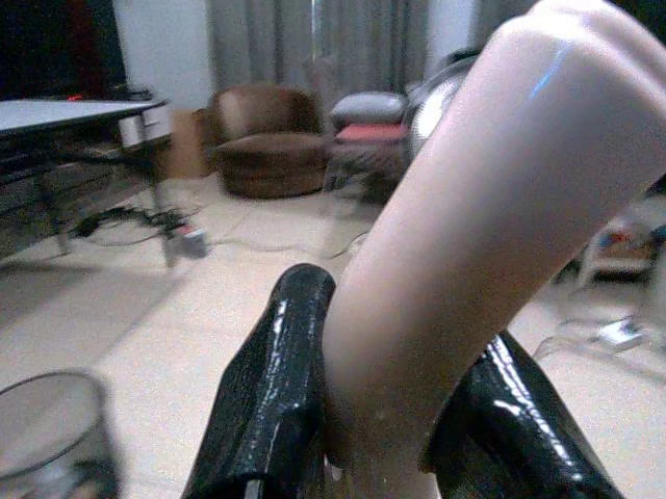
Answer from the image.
When you look at this photo, can you tell me which of the two, pixel (620,342) or pixel (388,298), is positioned farther away from the camera that took it? pixel (620,342)
Pixel (360,392) and pixel (83,398): which is further from the camera? pixel (83,398)
Please tell me the depth of pixel (535,278) as seen from the camera. Answer in centimeters. Round it. Just the number. 6
Depth reading at pixel (400,348)? Answer in centimeters. Round it. Just the number. 6
Tell me the distance from the viewpoint to pixel (395,464). Answer in centimeters. Round it. Just the number. 7
Find the distance between pixel (388,298) and pixel (83,398). Answer in centimeters. Round it. Just the number. 98
